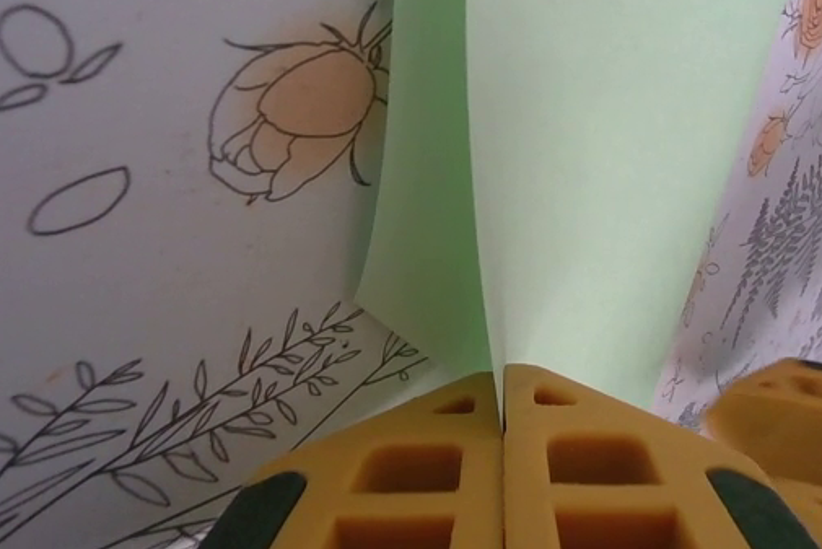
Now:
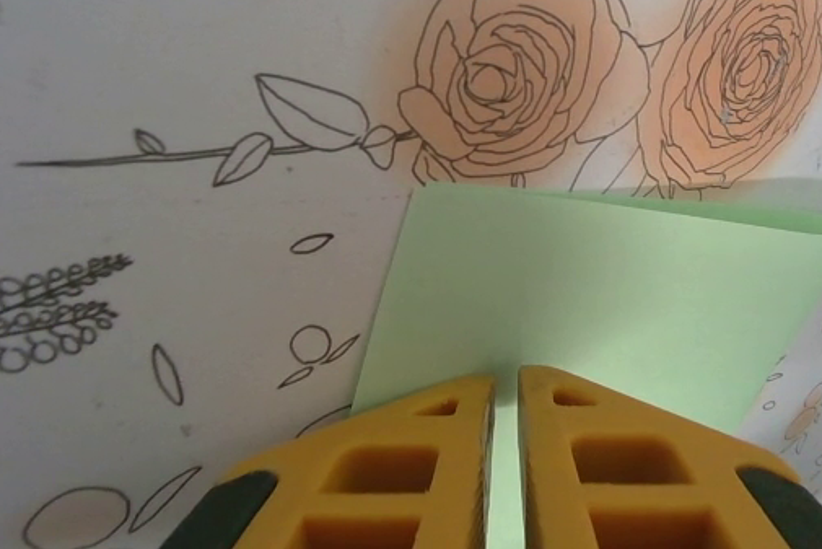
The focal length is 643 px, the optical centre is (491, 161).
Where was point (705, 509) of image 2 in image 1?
on the gripper
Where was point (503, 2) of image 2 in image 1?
out of view
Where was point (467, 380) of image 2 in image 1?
moved
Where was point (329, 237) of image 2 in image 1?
out of view
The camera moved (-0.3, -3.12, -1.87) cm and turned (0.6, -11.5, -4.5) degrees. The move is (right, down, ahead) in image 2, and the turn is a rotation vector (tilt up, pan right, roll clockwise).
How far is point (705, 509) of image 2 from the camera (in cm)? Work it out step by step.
Same point in image 1: it moves with the camera, so can't triangulate
Estimated depth ≈ 5.7 cm
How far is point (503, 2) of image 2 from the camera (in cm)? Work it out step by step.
Same point in image 1: out of view, so can't triangulate
Estimated depth ≈ 6.6 cm
